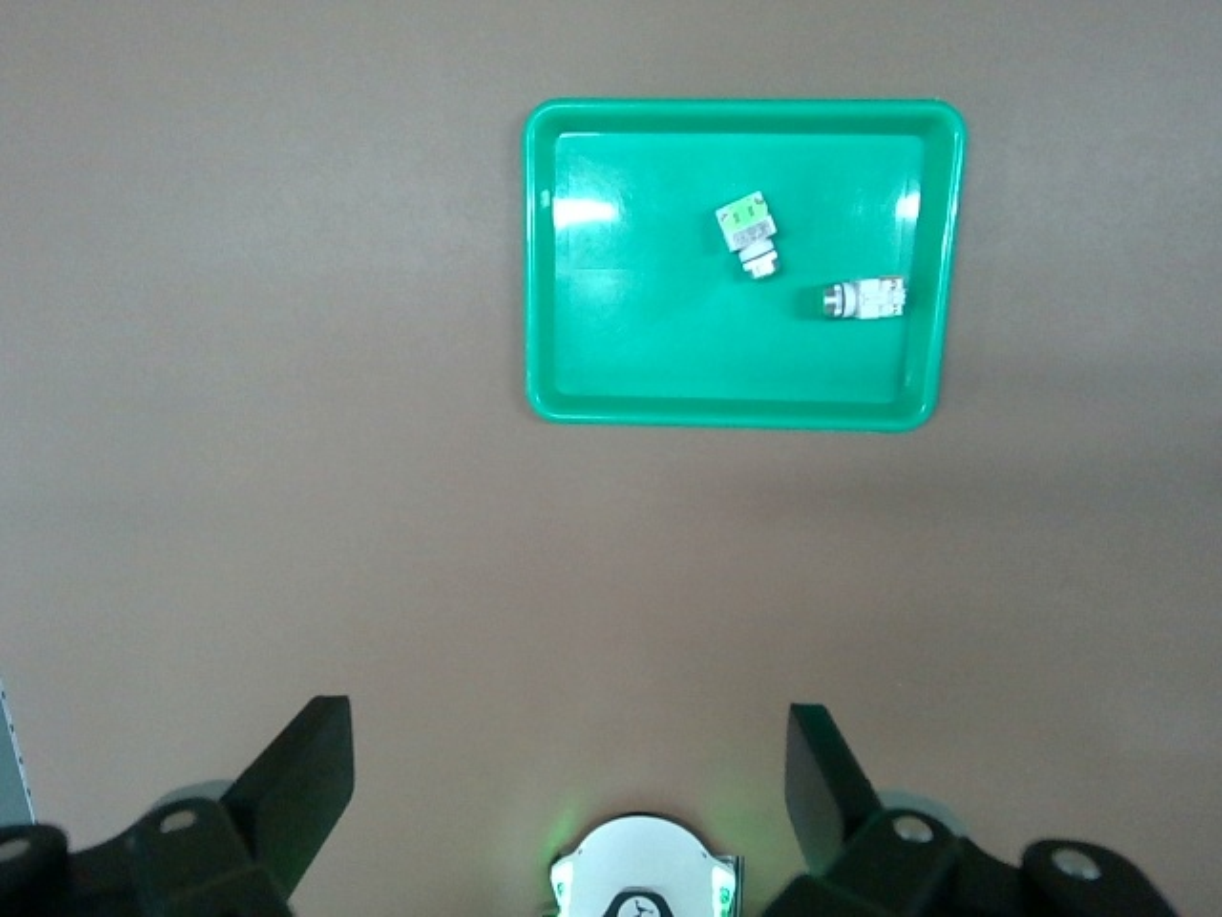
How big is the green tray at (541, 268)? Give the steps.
Real span ≈ 33.8 cm
Edge pixels: (526, 265), (953, 265)
Span in pixels = 953 − 526 = 427 px
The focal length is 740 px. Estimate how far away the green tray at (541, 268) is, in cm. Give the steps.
Distance = focal length × real span ÷ span in pixels = 740 × 33.8 ÷ 427 = 58.6 cm
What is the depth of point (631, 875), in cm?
70.1
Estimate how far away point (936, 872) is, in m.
0.10
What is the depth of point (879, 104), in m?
0.55
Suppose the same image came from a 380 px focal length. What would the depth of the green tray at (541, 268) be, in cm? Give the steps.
Distance = focal length × real span ÷ span in pixels = 380 × 33.8 ÷ 427 = 30.1 cm
